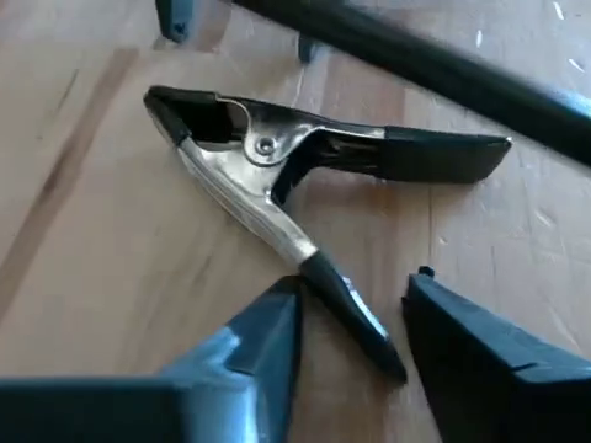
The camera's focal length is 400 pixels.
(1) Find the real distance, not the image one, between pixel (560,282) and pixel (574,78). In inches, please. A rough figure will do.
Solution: 3 inches.
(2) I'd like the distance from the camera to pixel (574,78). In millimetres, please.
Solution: 132 millimetres.
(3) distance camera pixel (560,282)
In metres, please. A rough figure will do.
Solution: 0.10 metres.
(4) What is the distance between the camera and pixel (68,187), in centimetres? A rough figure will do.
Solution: 13 centimetres.
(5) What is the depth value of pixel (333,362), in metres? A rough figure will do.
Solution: 0.10 metres.
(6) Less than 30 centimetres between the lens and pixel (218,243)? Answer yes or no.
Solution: Yes.
